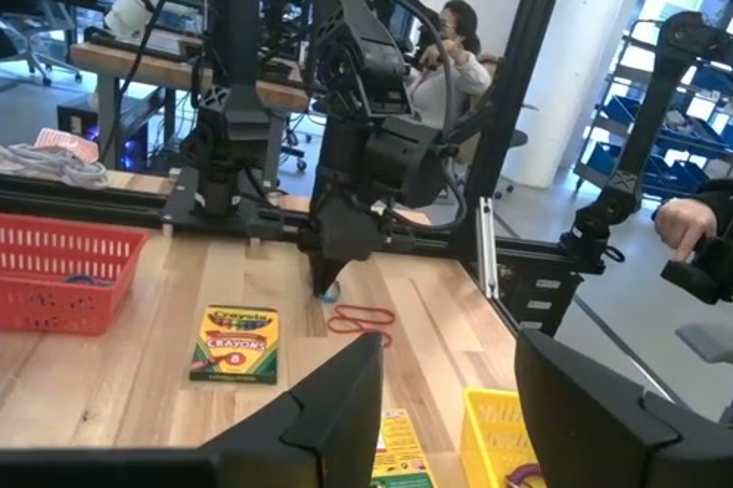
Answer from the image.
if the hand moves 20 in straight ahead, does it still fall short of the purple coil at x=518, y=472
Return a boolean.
false
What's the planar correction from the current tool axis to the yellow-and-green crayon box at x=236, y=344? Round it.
Move 17 cm to the left and 16 cm down.
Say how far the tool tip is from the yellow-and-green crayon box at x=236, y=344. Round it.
Distance is 37 cm.
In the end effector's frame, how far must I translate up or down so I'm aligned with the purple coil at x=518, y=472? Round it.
The up/down move of the end effector in its own frame that lines it up with the purple coil at x=518, y=472 is 23 cm down.
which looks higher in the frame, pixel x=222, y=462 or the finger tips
In the frame, the finger tips appear higher than pixel x=222, y=462.
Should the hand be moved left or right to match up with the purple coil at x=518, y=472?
Right, I think.
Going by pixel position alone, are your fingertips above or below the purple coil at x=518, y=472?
In the picture, the fingertips are above the purple coil at x=518, y=472.
